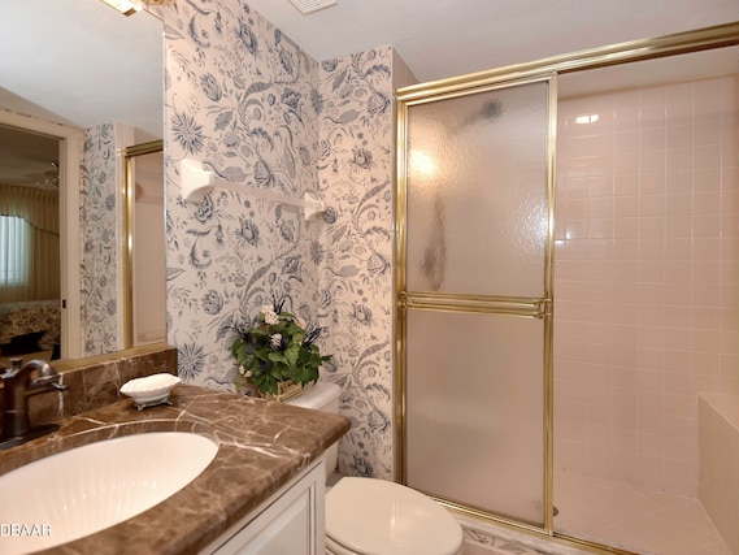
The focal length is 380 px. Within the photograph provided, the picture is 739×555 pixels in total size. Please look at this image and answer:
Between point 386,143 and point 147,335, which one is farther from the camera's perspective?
point 386,143

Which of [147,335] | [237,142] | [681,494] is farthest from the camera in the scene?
[681,494]

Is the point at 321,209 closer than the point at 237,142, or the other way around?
the point at 237,142

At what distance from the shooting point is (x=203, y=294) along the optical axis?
131 cm

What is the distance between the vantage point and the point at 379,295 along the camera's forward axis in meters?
1.80

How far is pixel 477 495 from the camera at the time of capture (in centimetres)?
167

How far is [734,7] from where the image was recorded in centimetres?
148

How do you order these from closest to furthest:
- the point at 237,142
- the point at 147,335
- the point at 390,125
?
the point at 147,335, the point at 237,142, the point at 390,125

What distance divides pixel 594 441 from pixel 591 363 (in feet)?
1.52

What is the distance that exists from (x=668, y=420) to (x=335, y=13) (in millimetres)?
2655

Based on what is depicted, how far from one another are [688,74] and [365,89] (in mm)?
1716

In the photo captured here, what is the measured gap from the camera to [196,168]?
1.23 meters

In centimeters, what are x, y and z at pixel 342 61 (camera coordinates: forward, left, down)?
(186, 14, -106)

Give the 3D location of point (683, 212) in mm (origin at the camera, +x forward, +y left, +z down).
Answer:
(2100, -1710, -354)

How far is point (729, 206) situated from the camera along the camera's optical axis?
201 centimetres

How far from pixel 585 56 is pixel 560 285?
132 cm

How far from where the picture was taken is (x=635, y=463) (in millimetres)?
2205

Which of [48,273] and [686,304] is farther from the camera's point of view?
[686,304]

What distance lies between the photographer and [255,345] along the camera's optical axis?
1.41 metres

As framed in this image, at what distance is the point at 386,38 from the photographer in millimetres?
1698

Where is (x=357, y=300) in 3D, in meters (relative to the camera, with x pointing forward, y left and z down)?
(1.86, 0.06, 0.11)

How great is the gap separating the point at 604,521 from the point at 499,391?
3.14ft

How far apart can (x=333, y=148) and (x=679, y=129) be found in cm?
190
